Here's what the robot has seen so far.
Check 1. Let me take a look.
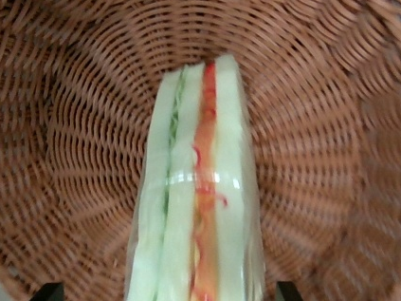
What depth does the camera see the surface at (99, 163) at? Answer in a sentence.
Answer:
Looking through the camera, the surface at (99, 163) is about 256 mm away.
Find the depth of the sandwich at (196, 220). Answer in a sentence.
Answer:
The depth of the sandwich at (196, 220) is 162 mm.
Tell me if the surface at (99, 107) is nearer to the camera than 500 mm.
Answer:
yep
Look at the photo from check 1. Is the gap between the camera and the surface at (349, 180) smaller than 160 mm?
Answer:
nope
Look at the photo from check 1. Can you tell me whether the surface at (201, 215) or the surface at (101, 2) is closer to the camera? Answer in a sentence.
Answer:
Checking the surface at (201, 215) against the surface at (101, 2), the one with less depth is the surface at (201, 215).
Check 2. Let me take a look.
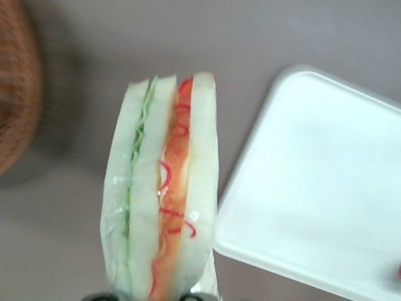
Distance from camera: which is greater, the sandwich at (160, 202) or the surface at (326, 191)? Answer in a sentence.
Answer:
Of the sandwich at (160, 202) and the surface at (326, 191), the camera is farther from the surface at (326, 191).
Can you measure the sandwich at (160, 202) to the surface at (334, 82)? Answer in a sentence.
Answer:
Measured point to point, the sandwich at (160, 202) and the surface at (334, 82) are 318 mm apart.
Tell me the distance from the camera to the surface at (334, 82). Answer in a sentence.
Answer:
The surface at (334, 82) has a depth from the camera of 387 mm.
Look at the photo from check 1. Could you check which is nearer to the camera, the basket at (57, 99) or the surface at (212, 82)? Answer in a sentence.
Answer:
For the basket at (57, 99) versus the surface at (212, 82), closer to the camera is the surface at (212, 82).
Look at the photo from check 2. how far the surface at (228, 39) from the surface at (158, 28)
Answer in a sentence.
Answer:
The Euclidean distance from the surface at (228, 39) to the surface at (158, 28) measures 80 mm.
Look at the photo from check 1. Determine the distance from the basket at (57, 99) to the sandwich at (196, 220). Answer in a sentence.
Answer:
The vector from the basket at (57, 99) to the sandwich at (196, 220) has a length of 143 mm.
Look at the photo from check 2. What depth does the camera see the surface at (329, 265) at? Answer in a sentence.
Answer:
The surface at (329, 265) is at a depth of 468 mm.
